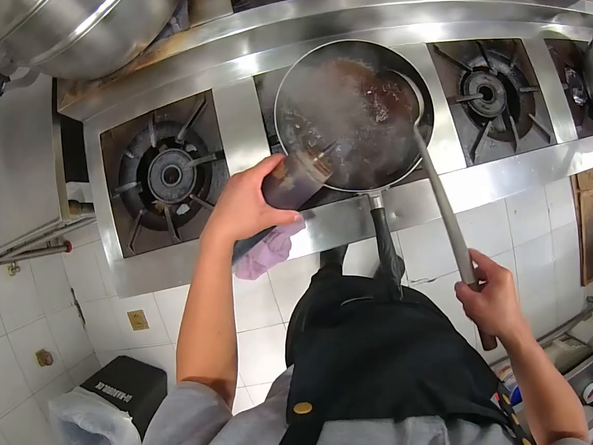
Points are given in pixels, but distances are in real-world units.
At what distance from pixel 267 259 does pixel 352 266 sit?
788 millimetres

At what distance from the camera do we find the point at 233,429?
22.6 centimetres

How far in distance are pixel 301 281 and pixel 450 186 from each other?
0.831m

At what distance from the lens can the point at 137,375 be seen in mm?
1301

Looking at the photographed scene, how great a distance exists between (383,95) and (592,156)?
686mm

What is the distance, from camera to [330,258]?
4.393ft

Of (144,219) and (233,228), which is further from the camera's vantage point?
(144,219)

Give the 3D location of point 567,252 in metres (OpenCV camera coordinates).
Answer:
(1.501, 0.189, 1.298)

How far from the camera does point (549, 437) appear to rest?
0.796 feet

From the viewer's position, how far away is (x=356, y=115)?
0.561m

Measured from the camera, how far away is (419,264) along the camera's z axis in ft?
4.524

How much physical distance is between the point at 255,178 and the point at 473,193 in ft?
1.665

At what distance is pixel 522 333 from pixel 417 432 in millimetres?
221

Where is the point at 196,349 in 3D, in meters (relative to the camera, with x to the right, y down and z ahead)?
(-0.127, 0.158, 0.363)

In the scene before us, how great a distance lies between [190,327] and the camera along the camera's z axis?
376 mm

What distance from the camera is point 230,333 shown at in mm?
393

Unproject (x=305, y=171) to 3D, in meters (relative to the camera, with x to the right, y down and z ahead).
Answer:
(0.012, -0.067, 0.417)

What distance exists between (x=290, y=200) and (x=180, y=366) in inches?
10.54

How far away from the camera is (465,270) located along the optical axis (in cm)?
39.2
